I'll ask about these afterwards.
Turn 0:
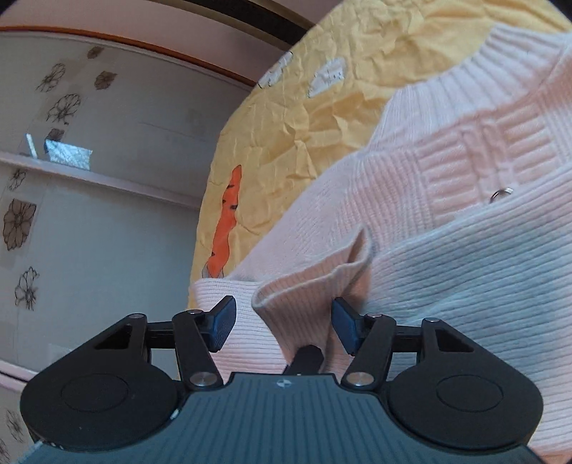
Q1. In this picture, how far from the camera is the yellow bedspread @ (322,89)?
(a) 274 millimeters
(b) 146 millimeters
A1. a

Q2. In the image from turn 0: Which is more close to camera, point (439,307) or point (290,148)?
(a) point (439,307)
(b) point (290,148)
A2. a

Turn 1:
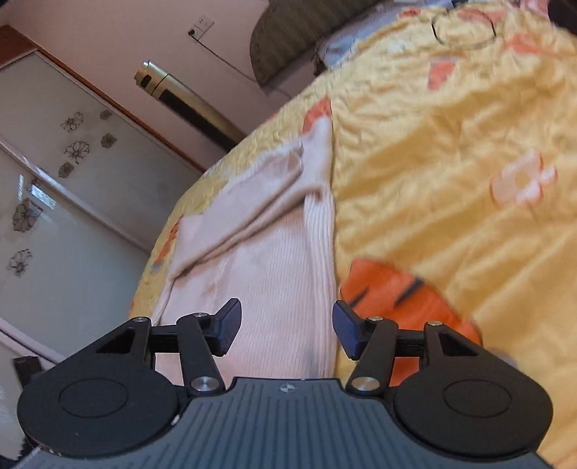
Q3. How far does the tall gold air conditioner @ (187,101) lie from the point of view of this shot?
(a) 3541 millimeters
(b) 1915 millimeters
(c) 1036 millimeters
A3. c

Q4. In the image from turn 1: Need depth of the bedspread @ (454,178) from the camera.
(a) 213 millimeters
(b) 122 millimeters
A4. a

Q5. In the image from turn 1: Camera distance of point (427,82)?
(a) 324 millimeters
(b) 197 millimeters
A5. a

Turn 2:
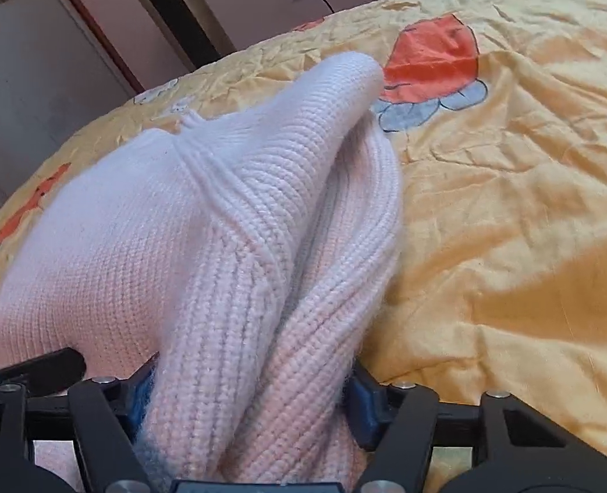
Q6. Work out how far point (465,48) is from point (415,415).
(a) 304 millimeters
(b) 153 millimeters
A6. a

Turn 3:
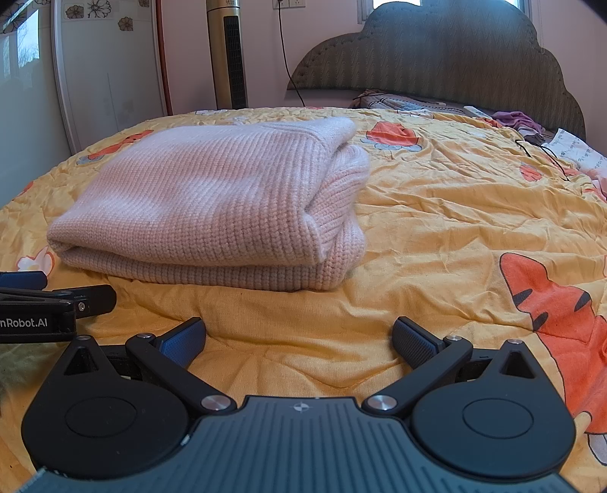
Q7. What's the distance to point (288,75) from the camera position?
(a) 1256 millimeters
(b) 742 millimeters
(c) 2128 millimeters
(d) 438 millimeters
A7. a

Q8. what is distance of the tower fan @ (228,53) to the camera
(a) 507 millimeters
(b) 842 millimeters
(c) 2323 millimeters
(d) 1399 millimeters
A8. b

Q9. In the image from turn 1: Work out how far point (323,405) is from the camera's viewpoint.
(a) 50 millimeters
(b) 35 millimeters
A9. a

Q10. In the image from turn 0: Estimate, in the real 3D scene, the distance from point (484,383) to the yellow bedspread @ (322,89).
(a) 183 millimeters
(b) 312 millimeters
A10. b

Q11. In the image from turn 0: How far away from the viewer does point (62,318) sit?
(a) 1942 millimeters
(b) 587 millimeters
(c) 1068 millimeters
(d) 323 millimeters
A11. b

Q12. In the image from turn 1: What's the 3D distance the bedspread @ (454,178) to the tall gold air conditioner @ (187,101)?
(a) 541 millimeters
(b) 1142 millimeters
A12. b

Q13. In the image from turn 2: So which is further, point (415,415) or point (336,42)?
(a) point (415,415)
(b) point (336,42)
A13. b

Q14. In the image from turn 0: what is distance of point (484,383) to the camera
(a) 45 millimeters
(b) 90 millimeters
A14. a

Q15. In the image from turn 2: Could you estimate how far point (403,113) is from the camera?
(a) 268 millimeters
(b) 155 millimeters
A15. a

